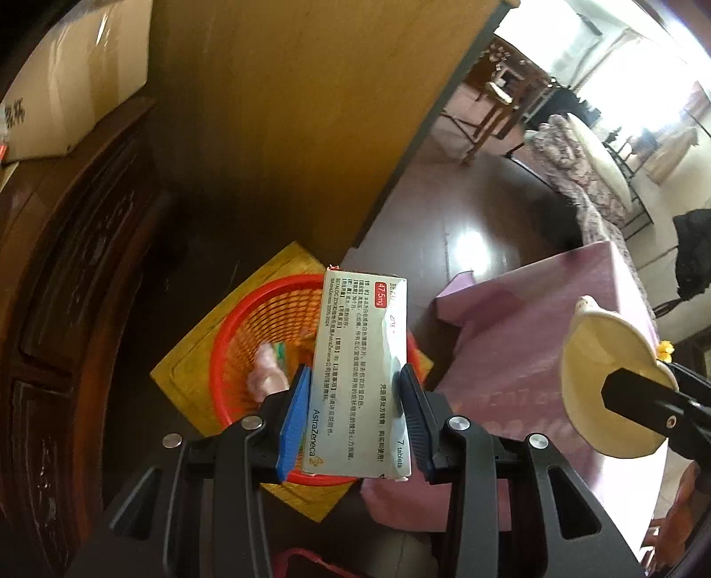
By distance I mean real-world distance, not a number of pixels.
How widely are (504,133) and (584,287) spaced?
1.941 meters

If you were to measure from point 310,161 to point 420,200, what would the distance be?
0.645 metres

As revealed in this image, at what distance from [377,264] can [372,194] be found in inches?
12.58

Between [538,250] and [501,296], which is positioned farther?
[538,250]

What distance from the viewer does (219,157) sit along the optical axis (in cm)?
39.8

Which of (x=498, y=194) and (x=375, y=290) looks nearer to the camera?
(x=375, y=290)

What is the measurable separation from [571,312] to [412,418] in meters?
0.402

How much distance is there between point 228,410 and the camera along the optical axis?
21.4 centimetres

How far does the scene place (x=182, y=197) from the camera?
1.599 feet

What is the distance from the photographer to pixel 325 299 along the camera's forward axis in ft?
0.451

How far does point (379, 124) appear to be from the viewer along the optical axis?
0.337 metres

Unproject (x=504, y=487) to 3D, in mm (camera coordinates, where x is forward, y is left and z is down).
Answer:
(195, -146, 184)

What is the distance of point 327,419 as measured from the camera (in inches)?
4.31

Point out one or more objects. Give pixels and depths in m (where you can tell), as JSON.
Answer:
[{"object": "yellow mat", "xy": [196, 369], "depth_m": 0.364}, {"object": "red mesh basket", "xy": [249, 338]}]

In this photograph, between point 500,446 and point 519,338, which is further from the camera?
point 519,338

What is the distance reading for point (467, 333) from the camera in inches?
28.29

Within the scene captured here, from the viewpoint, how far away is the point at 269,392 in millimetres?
294

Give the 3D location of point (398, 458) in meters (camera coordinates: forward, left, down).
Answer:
(0.104, -0.018, 0.067)
